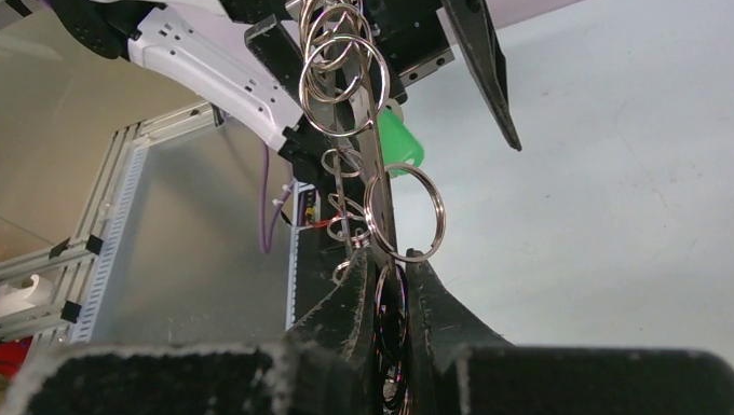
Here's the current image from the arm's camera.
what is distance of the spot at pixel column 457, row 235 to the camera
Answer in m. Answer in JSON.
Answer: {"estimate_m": 0.568}
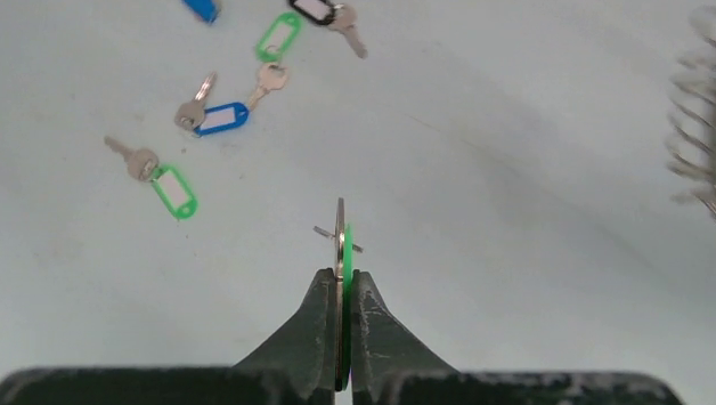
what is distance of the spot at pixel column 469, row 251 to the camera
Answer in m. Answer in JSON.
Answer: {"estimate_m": 0.367}
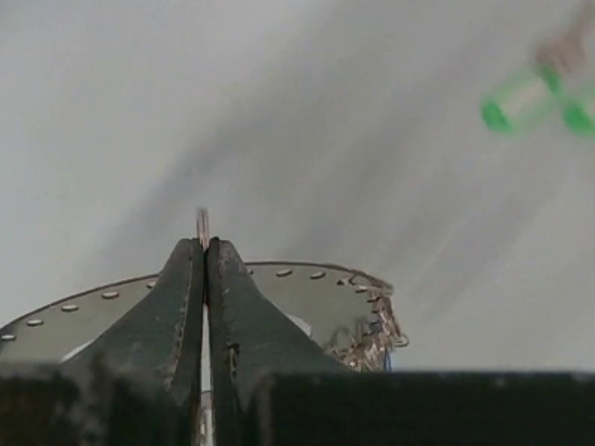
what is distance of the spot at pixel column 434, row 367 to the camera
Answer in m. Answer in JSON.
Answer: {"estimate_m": 0.359}
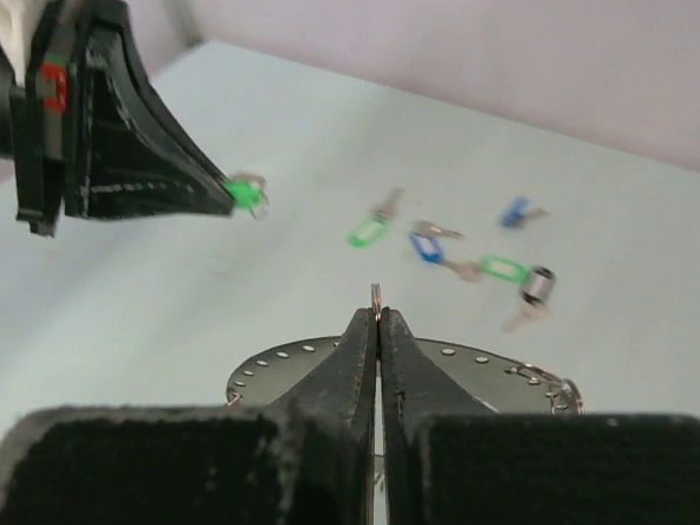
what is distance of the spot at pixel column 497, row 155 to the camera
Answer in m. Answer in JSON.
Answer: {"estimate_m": 0.635}
